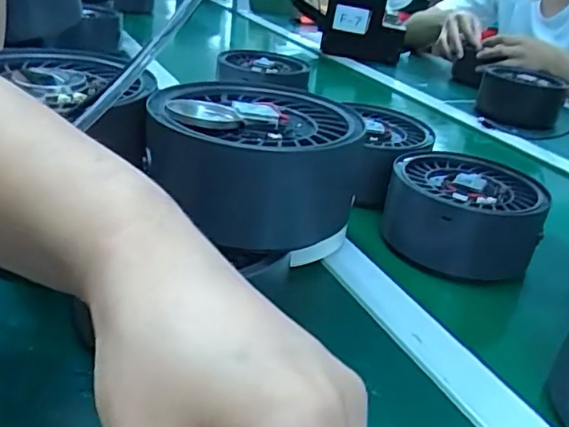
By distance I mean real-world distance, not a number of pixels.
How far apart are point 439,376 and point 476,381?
0.98 inches

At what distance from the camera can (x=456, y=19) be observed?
4.281 feet

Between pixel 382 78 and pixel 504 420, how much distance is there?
0.945 meters

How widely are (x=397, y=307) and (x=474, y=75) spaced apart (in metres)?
0.931

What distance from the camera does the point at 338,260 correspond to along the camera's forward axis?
484mm

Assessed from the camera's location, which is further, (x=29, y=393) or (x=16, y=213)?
(x=29, y=393)

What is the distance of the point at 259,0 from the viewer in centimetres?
195.5

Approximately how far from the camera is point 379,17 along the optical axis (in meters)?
1.257

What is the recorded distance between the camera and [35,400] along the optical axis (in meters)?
0.317

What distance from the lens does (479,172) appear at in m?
0.554

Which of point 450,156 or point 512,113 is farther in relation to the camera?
point 512,113

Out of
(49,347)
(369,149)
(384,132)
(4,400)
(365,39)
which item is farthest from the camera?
(365,39)

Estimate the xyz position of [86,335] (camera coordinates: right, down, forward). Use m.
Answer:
(-0.125, 0.077, 0.356)

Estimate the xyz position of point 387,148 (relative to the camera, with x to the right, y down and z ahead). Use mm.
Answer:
(105, -66, 574)

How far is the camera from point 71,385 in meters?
0.327

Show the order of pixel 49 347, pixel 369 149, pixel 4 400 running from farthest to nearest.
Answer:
pixel 369 149 → pixel 49 347 → pixel 4 400

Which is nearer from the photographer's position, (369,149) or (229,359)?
(229,359)

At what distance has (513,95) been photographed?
39.23 inches

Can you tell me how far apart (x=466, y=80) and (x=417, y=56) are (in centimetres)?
24.9

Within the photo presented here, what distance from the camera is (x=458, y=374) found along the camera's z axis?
372mm

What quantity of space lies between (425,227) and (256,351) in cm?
38.7

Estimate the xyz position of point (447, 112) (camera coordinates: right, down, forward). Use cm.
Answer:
(29.9, -18.4, 103.3)

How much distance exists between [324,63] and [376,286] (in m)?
0.926
